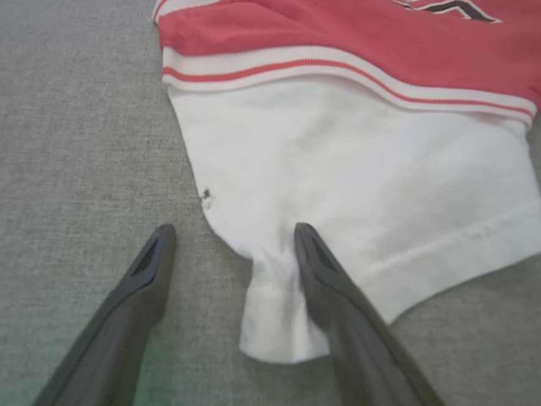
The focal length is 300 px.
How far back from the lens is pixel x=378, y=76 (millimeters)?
139 millimeters
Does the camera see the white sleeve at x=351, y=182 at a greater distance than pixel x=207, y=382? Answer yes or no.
yes
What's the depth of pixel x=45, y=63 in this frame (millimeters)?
130 millimeters
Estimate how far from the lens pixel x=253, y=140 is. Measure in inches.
4.7 inches
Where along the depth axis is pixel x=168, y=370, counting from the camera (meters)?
0.086 meters
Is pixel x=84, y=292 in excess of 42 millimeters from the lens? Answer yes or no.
yes
